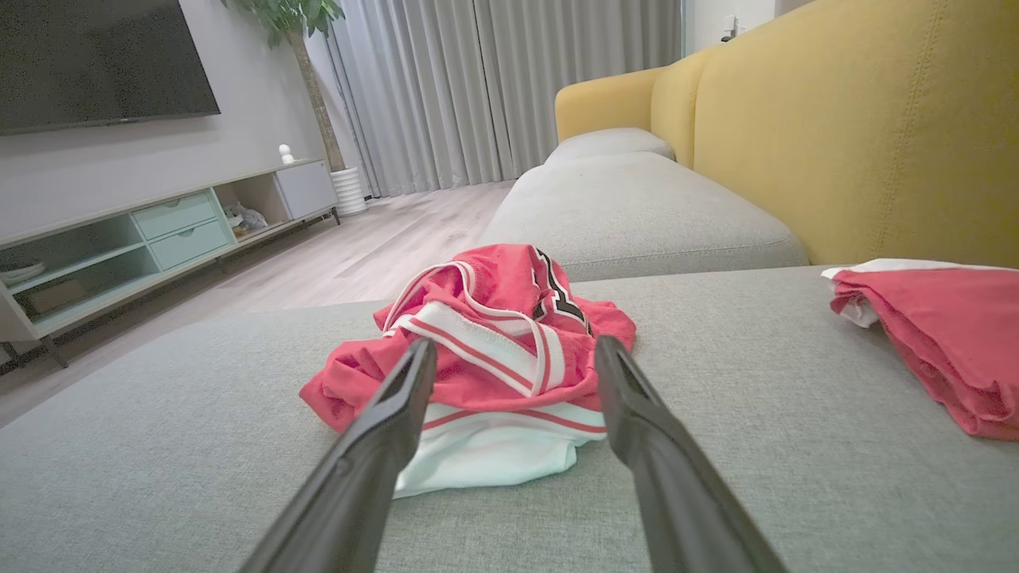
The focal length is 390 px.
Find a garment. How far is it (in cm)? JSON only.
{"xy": [493, 349], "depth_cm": 20.4}
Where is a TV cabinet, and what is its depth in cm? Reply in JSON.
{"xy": [142, 246], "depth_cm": 167.6}
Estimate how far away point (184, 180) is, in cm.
213.1
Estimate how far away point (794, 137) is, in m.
0.642
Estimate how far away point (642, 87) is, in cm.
230.6
